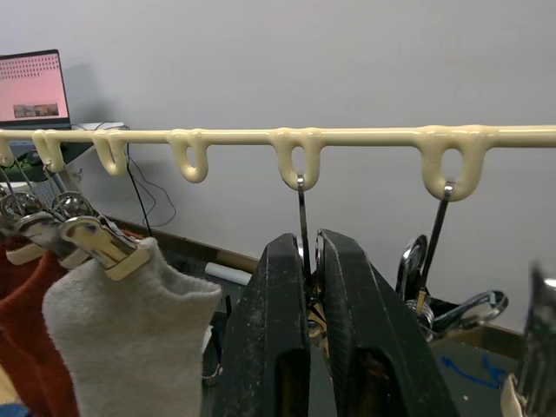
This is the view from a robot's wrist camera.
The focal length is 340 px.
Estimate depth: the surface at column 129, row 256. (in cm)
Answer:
Roughly 14.0cm from the viewpoint.
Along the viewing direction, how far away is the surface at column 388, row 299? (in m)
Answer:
Depth: 0.069m.
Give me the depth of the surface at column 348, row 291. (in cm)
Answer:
Roughly 6.9cm.
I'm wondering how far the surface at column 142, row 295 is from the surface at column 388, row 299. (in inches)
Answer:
Straight line: 4.7in.
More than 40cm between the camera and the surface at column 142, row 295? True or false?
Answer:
false
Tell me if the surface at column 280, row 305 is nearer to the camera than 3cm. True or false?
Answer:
false
